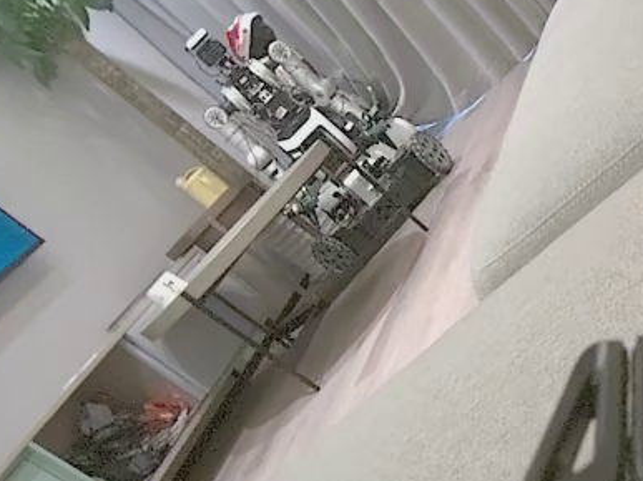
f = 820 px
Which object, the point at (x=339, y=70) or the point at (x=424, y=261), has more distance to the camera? point at (x=339, y=70)
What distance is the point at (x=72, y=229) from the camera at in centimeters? 346
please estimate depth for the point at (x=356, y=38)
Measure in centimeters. 415
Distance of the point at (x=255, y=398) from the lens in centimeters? 316
